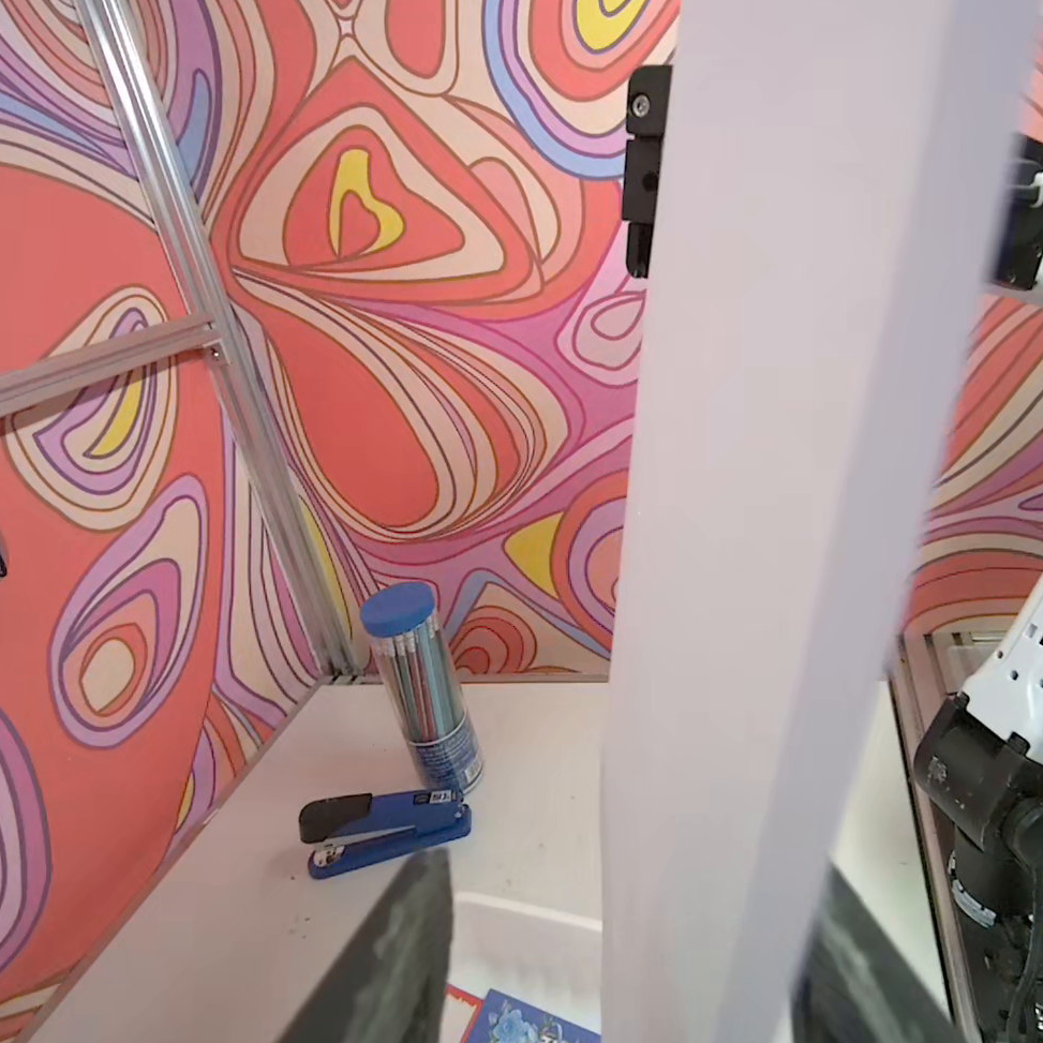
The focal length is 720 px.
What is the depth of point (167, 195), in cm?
78.8
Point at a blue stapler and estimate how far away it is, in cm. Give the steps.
Position in the image: (367, 828)
Opposite edges: (304, 843), (465, 803)
Size in pixels = √((465 - 304)² + (843 - 803)²) = 166 px
True size ≈ 15.2 cm
Distance from the camera = focal length × true size / size in pixels = 720 × 15.2 / 166 = 65.9 cm
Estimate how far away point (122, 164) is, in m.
0.759
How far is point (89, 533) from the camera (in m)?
0.727
